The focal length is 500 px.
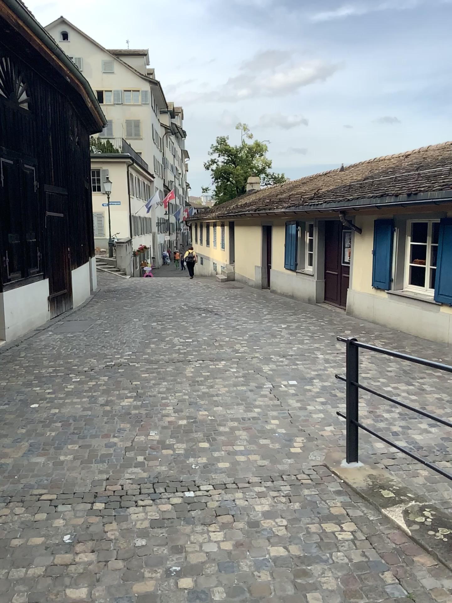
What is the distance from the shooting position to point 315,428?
4.70 m

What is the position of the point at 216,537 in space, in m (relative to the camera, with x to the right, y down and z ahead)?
(-0.05, 1.38, 2.86)

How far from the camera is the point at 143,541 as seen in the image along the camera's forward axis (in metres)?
2.82

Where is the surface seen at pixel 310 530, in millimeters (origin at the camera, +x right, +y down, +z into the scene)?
(503, 1378, 2938)

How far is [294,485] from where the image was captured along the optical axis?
11.7 ft

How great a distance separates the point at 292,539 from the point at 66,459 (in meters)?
1.95

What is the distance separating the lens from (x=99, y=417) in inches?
189

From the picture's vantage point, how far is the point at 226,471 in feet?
12.4

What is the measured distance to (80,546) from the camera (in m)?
2.77

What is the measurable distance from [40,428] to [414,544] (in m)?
3.23

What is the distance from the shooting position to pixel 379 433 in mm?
4559

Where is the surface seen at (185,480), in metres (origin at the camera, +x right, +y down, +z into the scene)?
(-0.28, 1.34, 3.61)

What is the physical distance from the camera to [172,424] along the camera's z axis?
4660 mm

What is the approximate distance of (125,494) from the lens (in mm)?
3379
